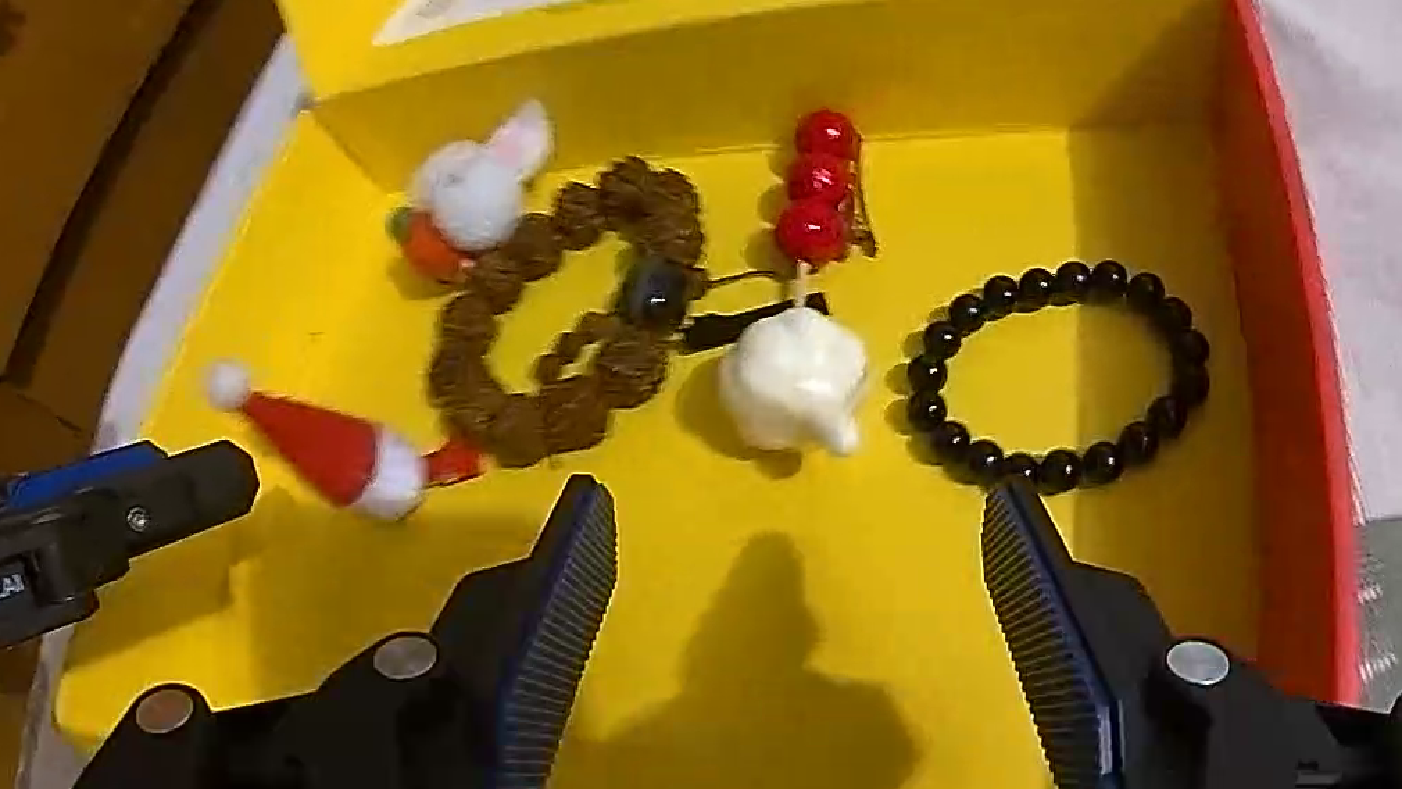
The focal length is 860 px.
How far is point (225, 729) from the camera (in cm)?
6.5
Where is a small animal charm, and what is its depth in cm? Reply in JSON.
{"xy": [794, 375], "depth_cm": 18.4}
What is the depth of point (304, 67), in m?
0.293
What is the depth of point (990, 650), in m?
0.170
